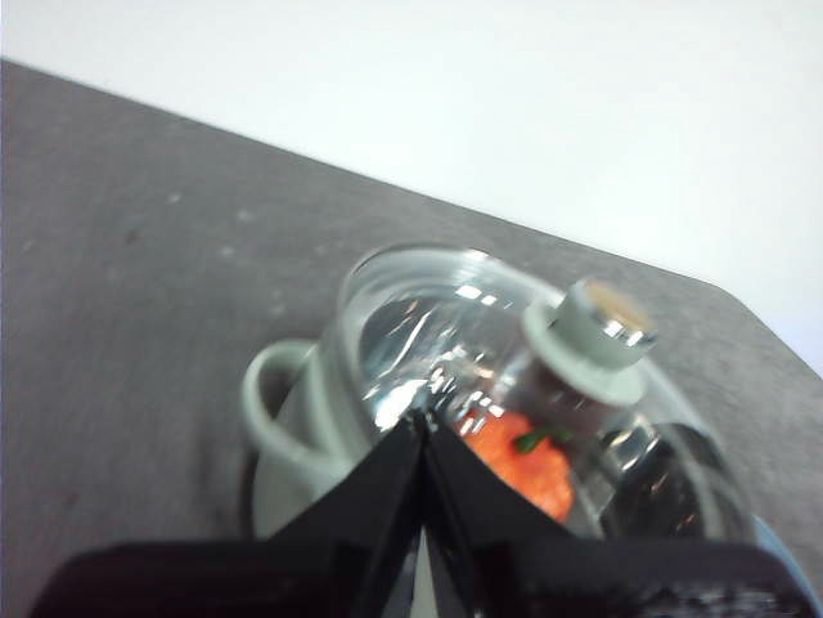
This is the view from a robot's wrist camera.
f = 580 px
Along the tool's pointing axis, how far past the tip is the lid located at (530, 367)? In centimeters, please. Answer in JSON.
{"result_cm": 16}
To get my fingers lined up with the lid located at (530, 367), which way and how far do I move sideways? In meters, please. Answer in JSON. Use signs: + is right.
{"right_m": 0.06}
